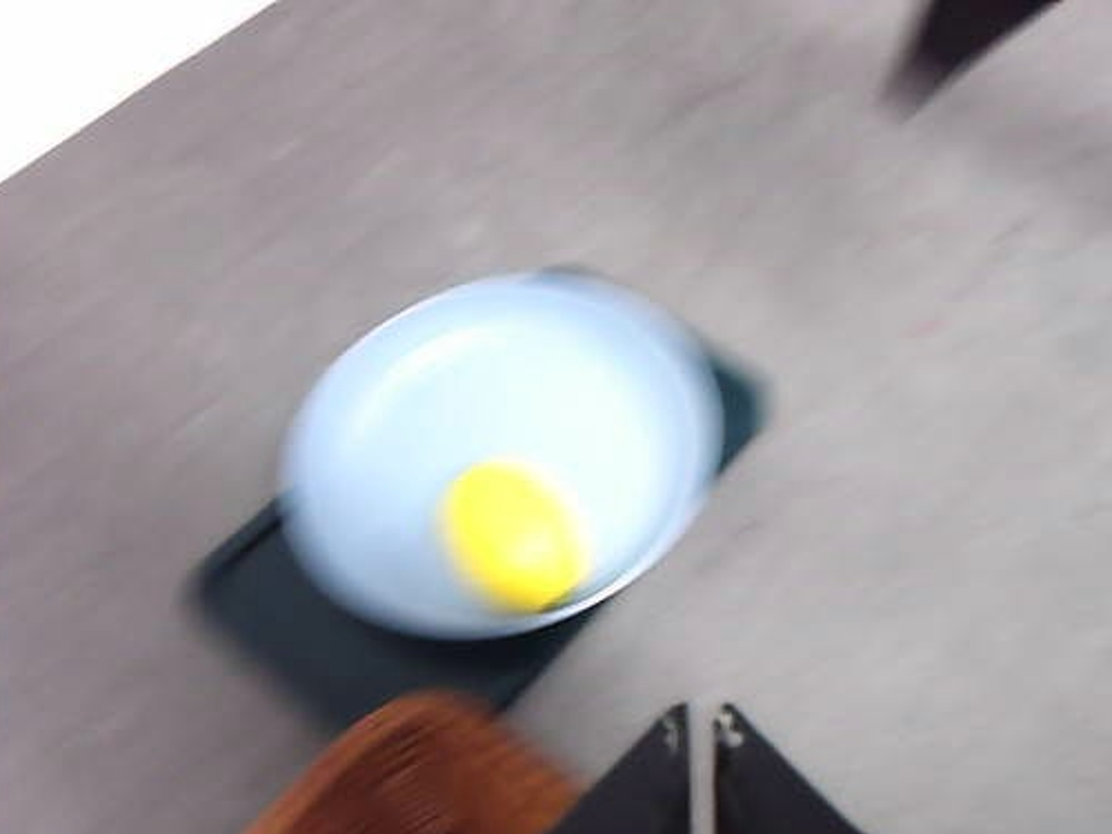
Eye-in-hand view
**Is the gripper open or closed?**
Nearly closed

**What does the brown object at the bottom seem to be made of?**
Probably wood

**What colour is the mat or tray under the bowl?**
It is a very dark blue-green, almost black.

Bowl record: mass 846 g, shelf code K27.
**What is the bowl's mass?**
The bowl's mass is 846 g.

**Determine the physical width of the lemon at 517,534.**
7.5 cm

